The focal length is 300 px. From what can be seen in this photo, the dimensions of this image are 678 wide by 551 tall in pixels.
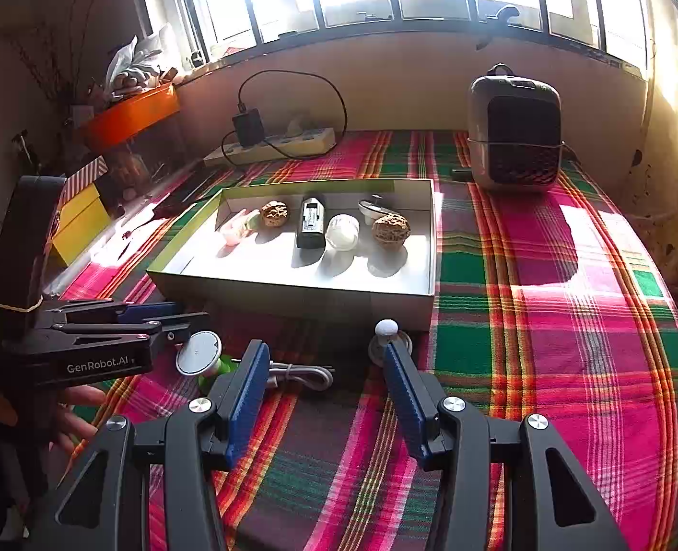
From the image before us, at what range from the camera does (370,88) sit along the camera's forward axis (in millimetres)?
468

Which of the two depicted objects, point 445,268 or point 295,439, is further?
point 445,268

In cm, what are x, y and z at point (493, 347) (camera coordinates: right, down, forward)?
(9.9, 4.6, 16.7)

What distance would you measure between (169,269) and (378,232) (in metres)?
0.203

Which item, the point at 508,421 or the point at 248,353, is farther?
the point at 248,353

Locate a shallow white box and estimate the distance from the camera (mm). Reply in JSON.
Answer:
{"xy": [297, 290], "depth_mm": 188}

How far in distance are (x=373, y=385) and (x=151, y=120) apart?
0.640 meters

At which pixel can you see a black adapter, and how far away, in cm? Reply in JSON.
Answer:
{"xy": [248, 127], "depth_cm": 47.8}

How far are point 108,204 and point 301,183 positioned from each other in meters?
0.506

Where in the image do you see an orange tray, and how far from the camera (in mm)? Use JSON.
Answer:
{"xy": [129, 115], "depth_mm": 409}

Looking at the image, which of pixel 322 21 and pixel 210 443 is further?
pixel 322 21

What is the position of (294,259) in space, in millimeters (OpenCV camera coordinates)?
(-40, -14, 261)

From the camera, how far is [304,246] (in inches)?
10.39

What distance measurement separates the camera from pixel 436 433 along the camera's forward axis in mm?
71

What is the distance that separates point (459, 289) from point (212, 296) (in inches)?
7.56

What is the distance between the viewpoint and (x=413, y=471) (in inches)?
4.89

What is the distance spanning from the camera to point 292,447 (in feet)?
0.471

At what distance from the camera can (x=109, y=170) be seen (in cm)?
49.8

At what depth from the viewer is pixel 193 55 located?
0.482 meters

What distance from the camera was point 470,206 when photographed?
286 mm

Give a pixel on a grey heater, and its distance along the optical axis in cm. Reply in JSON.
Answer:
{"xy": [512, 134], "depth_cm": 24.4}
